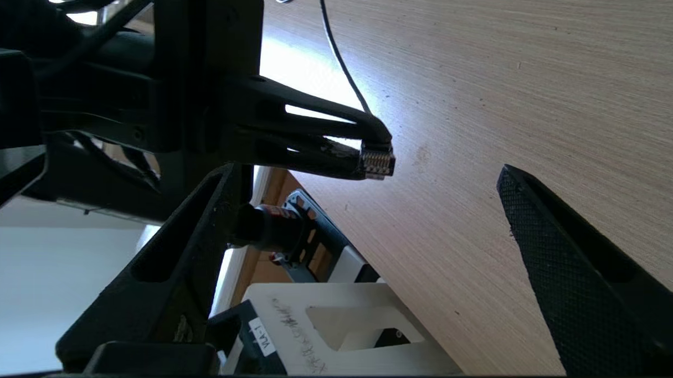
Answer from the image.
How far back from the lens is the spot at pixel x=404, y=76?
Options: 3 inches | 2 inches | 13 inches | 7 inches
13 inches
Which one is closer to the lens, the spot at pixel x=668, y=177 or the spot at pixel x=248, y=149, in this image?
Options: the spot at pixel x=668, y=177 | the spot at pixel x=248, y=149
the spot at pixel x=248, y=149
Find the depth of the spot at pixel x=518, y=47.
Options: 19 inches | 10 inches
10 inches
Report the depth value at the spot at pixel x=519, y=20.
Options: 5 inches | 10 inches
10 inches
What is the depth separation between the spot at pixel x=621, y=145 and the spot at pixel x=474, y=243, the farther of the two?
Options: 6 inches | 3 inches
3 inches
